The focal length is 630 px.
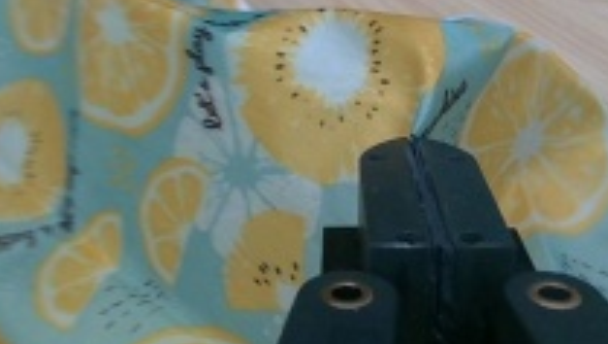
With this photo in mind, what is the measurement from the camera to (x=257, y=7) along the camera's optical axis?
418 millimetres

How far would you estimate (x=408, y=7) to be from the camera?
406 millimetres

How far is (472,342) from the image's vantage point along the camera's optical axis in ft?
0.263

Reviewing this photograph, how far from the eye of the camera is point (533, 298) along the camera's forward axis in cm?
6.9

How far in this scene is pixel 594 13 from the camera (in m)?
0.391

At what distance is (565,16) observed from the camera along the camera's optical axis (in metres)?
0.391

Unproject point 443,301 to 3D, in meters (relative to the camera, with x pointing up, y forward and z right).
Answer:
(-0.016, 0.080, 0.018)

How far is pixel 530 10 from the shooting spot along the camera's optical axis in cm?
39.7

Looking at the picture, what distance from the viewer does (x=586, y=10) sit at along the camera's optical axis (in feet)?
1.289

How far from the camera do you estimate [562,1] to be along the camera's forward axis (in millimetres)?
399
